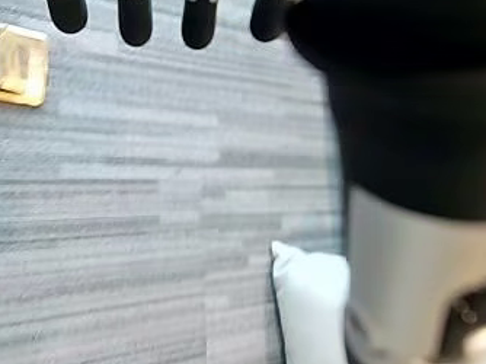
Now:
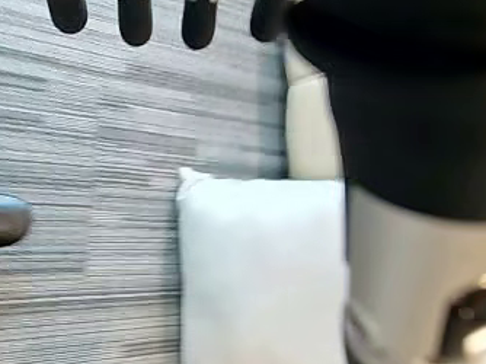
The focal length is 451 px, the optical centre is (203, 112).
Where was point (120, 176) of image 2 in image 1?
[224, 260]
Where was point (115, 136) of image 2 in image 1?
[216, 222]
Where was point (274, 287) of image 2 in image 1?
hidden
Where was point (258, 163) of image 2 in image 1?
[331, 225]
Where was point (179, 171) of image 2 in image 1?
[270, 246]
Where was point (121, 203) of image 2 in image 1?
[227, 284]
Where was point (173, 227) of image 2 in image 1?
[271, 301]
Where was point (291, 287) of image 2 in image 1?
hidden
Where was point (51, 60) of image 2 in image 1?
[160, 161]
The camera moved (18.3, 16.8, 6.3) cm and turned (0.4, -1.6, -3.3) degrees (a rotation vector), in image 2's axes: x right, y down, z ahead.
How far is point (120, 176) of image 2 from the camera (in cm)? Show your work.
Match in image 1: (224, 260)
Lens distortion: small
Corrected for the turn = (224, 260) rotated by (-0.4, 1.6, 3.3) degrees = (228, 265)
Shift in x = 228 - 120 = 108 px
Pixels from centre = 228 - 203 = 25 px
Depth = (focal length × move right - pixels from centre × move ahead) / shift = (451 × 18.3 - 25 × 6.3) / 108 = (8253.3 - 157.5) / 108 = 8095.8 / 108 = 75.0 cm
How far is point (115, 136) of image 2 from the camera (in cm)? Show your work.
Match in image 1: (216, 222)
Lens distortion: small
Corrected for the turn = (216, 222) rotated by (-0.4, 1.6, 3.3) degrees = (222, 226)
Shift in x = 222 - 115 = 107 px
Pixels from centre = 222 - 203 = 19 px
Depth = (focal length × move right - pixels from centre × move ahead) / shift = (451 × 18.3 - 19 × 6.3) / 107 = (8253.3 - 119.7) / 107 = 8133.6 / 107 = 76.0 cm
